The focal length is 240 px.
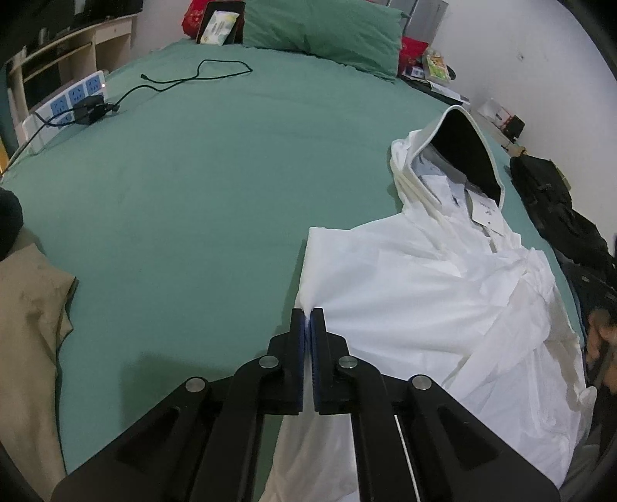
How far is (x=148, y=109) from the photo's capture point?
24.8 cm

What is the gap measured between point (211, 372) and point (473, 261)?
0.774ft

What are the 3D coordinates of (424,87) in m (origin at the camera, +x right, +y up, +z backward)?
(0.514, 0.718, -0.756)

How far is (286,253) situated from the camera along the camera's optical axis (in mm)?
167

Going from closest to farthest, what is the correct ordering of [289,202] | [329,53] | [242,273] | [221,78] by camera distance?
[242,273]
[289,202]
[221,78]
[329,53]

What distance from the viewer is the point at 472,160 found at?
0.262m

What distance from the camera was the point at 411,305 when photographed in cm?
15.2

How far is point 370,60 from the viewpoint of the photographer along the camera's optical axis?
2.075 ft

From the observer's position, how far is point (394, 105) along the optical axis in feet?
1.528

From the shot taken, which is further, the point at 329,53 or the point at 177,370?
the point at 329,53

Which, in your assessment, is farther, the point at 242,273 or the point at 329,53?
the point at 329,53

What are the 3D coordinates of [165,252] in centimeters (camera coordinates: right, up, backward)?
(-9.7, 0.0, -14.4)

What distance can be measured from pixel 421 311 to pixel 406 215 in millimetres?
94

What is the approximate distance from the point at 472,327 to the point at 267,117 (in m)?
0.325

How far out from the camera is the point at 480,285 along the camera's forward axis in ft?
0.575

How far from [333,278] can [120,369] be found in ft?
0.484

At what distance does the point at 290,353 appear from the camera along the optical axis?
0.285 ft
